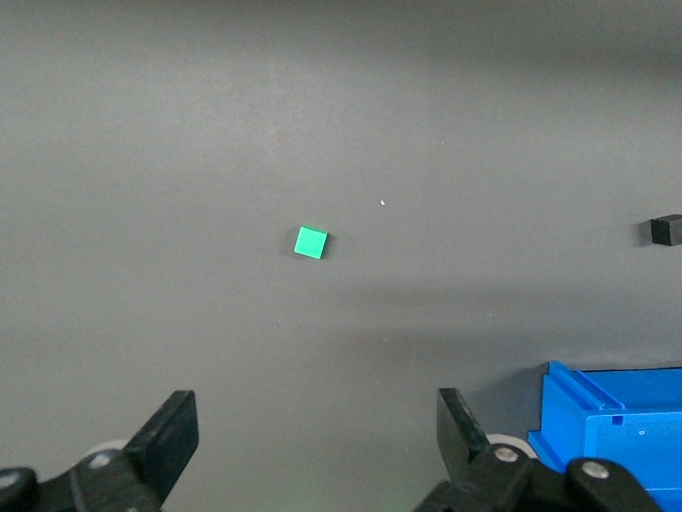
**Measure how far the green cube near x=312, y=244 and pixel x=66, y=245 are from each other. Give it in m. If it isn't there, say "n/a".**
0.357

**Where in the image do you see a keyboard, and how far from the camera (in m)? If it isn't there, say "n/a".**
n/a

